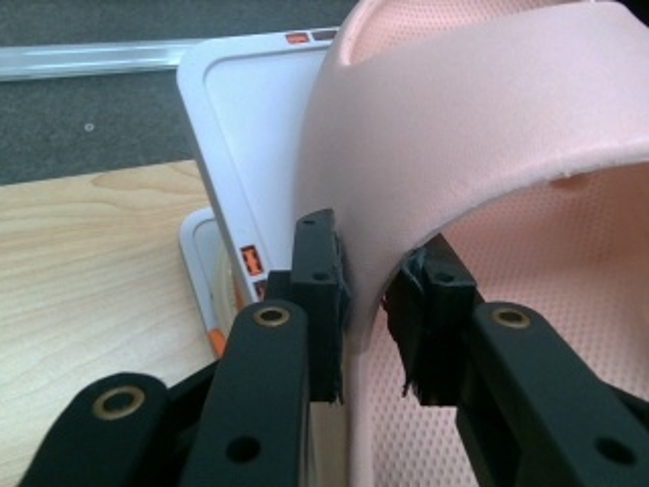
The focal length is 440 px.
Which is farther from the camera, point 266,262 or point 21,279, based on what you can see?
point 21,279

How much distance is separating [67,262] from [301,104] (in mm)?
206

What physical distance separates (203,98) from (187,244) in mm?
161

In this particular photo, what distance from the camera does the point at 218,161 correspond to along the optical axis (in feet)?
0.496

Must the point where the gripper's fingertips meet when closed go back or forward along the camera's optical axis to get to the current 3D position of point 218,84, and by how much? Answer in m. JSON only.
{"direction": "forward", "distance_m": 0.053}

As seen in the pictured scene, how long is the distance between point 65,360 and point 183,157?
836 mm

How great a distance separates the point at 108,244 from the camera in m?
0.297

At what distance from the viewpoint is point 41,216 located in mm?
291

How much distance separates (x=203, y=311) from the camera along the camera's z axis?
11.36 inches

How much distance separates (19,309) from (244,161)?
0.208 meters

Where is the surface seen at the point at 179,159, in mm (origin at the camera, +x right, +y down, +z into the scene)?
(-341, -198, 1029)

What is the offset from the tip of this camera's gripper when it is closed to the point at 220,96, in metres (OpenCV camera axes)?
(-0.047, -0.057, 0.052)

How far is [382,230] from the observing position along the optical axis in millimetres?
88

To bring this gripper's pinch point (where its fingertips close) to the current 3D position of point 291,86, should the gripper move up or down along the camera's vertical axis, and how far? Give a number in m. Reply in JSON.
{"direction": "up", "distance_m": 0.064}

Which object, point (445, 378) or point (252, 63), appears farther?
point (252, 63)

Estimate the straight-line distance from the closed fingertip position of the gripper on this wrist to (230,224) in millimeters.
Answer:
52

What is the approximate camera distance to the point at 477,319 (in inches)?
2.89

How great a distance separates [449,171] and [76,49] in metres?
1.237

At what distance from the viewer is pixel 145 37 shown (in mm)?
1122

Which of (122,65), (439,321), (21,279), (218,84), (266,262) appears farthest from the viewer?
(122,65)

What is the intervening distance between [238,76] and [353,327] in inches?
4.73

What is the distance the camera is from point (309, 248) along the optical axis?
8.9 cm

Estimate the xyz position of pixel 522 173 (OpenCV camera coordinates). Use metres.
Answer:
(0.034, -0.012, 0.077)

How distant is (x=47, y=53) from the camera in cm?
102.4

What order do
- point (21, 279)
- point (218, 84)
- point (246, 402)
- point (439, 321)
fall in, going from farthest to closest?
point (21, 279) → point (218, 84) → point (439, 321) → point (246, 402)

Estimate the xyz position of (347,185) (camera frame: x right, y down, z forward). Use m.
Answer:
(0.005, -0.013, 0.103)

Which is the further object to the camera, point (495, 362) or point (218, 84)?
point (218, 84)
